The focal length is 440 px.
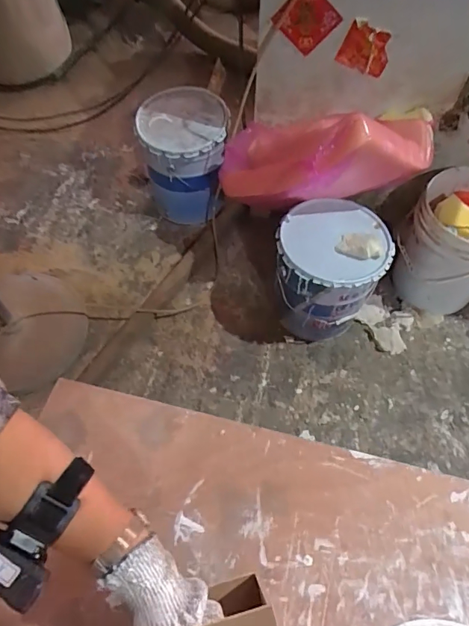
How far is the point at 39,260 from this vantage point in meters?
1.567

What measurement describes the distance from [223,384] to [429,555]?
34.67 inches

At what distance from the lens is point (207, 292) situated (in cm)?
147.2

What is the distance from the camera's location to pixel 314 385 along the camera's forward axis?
1292 millimetres

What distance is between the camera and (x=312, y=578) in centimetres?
44.2

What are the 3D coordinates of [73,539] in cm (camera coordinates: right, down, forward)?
(-12.9, 18.2, 35.2)

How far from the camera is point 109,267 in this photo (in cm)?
154.2

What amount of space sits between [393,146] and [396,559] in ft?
2.800

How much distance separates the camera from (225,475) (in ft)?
1.624

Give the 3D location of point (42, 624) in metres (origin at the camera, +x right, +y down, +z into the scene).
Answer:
(-0.185, 0.299, 0.422)

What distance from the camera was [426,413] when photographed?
1.251m

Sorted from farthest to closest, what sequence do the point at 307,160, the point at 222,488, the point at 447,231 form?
the point at 447,231 > the point at 307,160 > the point at 222,488

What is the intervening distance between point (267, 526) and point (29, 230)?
155.4 cm

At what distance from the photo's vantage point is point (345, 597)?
0.433m

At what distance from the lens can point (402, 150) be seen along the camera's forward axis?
1.020 m

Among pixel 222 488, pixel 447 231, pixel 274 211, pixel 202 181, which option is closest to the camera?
pixel 222 488

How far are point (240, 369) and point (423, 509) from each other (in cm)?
87.4

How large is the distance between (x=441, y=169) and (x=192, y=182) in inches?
30.05

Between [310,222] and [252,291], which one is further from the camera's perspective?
[252,291]

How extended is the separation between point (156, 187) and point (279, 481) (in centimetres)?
135.3

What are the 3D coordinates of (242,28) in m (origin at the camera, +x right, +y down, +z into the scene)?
(0.042, -1.534, 2.362)

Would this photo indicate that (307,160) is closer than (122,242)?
Yes

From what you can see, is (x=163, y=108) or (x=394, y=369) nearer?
(x=394, y=369)
